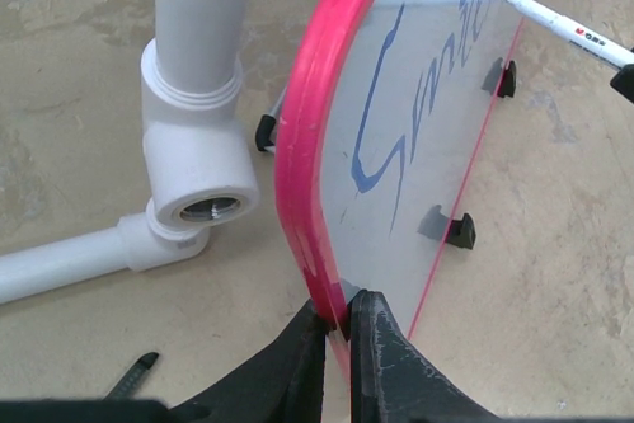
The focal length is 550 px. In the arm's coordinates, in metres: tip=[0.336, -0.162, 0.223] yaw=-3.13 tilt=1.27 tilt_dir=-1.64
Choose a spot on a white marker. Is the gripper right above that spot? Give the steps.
White marker: pixel (605, 46)
Going straight down, the gripper lands at: (347, 302)
Gap right in the picture ≈ 0.123 m
Gap up in the picture ≈ 0.133 m
Picture right, in the arm's axes = (cos(yaw), sin(yaw)) = (cos(-3.13), sin(-3.13)) = (-1.000, -0.012)
Picture up, in the arm's axes = (-sin(yaw), cos(yaw)) = (0.012, -1.000)
Move = gap right * picture right + gap up * picture up = 0.123 * (-1.000, -0.012) + 0.133 * (0.012, -1.000) = (-0.121, -0.134) m
Target = tip + move = (0.336, -0.162) + (-0.121, -0.134) = (0.215, -0.296) m
Length of the move = sqrt((-0.121)^2 + (-0.134)^2) = 0.181 m
Lined up (within 0.02 m)? 0.181 >= 0.02, so no
